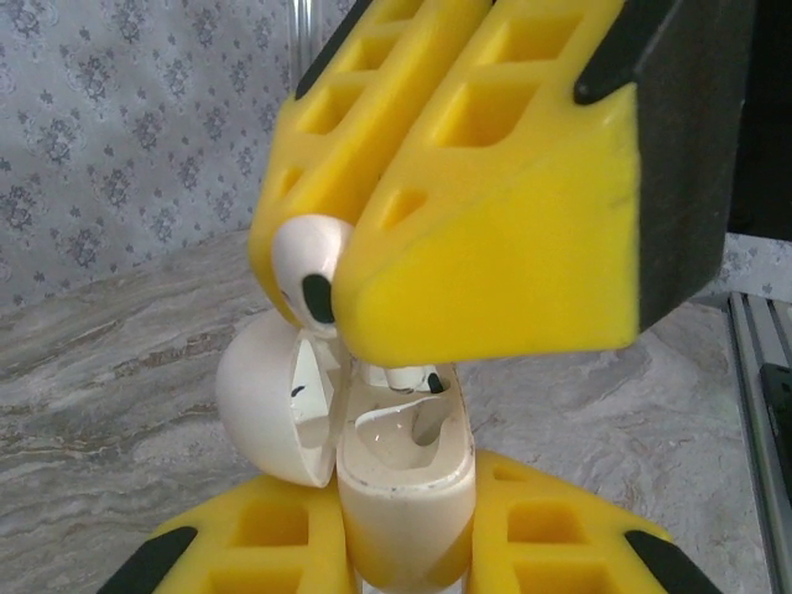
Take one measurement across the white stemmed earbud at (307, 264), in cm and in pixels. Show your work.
Real span ~ 1.3 cm
Edges: (299, 319), (315, 215)
Span in pixels = sqrt((315 - 299)**2 + (319 - 215)**2) = 105 px
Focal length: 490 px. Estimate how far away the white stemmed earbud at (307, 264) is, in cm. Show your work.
Distance = focal length * real span / span in pixels = 490 * 1.3 / 105 = 6.1 cm
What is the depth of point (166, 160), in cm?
67.8
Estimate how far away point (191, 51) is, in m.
0.671
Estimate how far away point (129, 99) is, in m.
0.612
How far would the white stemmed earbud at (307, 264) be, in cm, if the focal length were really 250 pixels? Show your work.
Distance = focal length * real span / span in pixels = 250 * 1.3 / 105 = 3.1 cm
